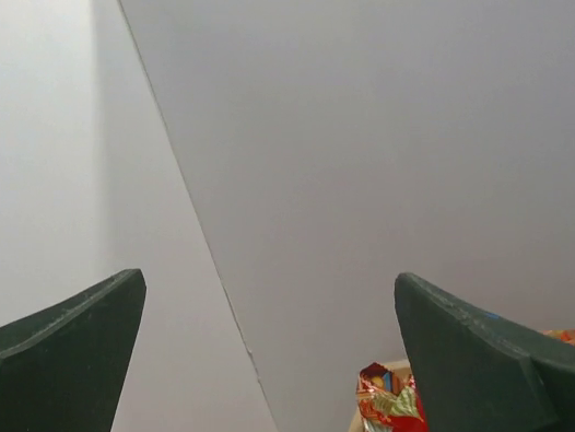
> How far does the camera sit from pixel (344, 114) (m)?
0.37 metres
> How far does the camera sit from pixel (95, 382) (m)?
0.11 metres
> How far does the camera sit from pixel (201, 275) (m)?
0.41 metres
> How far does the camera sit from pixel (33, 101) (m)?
0.29 metres
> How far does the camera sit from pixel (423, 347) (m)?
0.12 metres
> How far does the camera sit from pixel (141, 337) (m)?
0.32 metres
